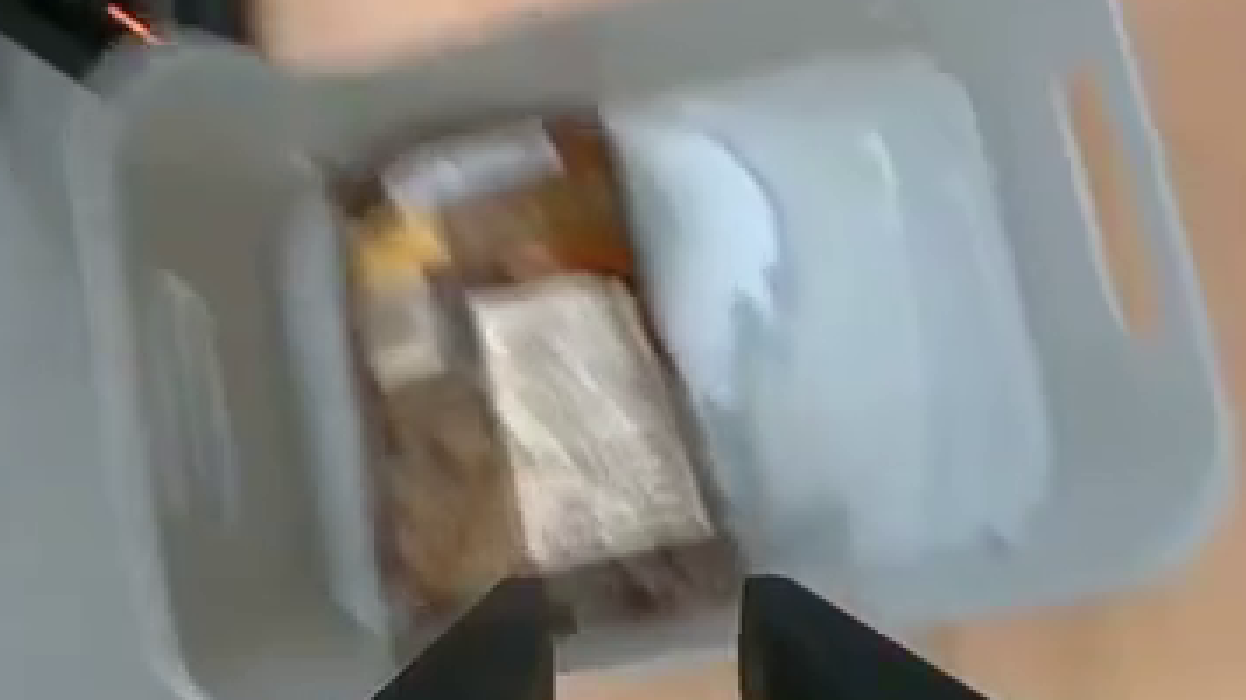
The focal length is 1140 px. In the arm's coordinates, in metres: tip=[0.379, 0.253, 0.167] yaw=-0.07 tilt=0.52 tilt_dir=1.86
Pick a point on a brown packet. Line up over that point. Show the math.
Brown packet: pixel (537, 463)
Spot straight below the gripper: (737, 608)
Gap right in the image ≈ -0.042 m
Gap up in the image ≈ 0.033 m
Image right, in the arm's axes = (cos(yaw), sin(yaw)) = (cos(-0.07), sin(-0.07)) = (0.998, -0.070)
Image up, in the arm's axes = (-sin(yaw), cos(yaw)) = (0.070, 0.998)
Move = gap right × image right + gap up × image up = -0.042 × (0.998, -0.070) + 0.033 × (0.070, 0.998) = (-0.040, 0.036) m
New position = tip + move = (0.379, 0.253) + (-0.040, 0.036) = (0.339, 0.289) m
Length of the move = √((-0.040)² + 0.036²) = 0.054 m
Lined up already (within 0.02 m)? 0.054 ≥ 0.02, so no
